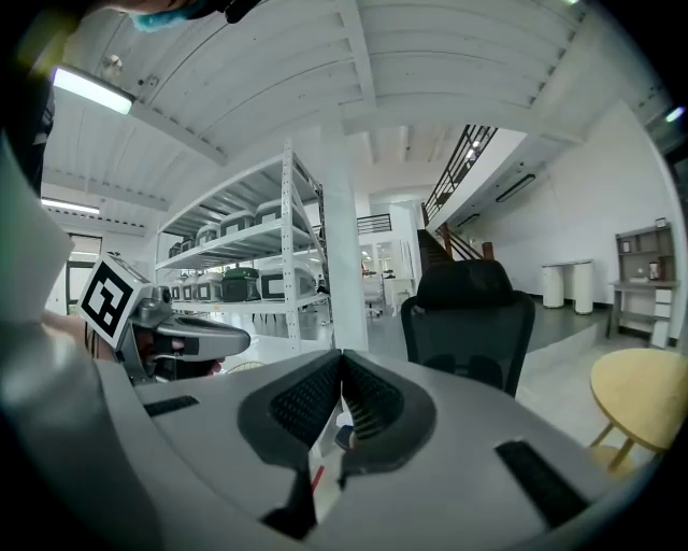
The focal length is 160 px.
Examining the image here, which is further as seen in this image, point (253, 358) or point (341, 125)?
point (341, 125)

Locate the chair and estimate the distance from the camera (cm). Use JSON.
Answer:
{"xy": [469, 312], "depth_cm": 50.7}

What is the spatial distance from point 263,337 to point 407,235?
316.6 cm

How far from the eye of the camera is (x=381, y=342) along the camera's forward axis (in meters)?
1.916

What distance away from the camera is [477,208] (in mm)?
3593

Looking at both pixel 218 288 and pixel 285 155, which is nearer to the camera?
pixel 285 155

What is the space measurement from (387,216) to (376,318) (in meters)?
5.211

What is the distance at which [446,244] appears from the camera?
4.457 metres

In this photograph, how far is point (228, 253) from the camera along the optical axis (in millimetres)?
1216

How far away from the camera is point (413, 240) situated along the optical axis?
9.459ft

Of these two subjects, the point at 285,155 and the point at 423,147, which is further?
the point at 423,147

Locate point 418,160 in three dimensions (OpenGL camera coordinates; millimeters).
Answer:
(3397, 5118, -6187)

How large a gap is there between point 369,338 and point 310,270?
1498 millimetres

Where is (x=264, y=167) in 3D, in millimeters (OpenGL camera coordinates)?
(-481, 636, -821)

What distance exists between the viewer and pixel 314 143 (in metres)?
1.566

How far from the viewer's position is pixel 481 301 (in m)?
0.472

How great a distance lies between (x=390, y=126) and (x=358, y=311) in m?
1.805

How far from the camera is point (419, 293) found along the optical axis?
59.5 cm
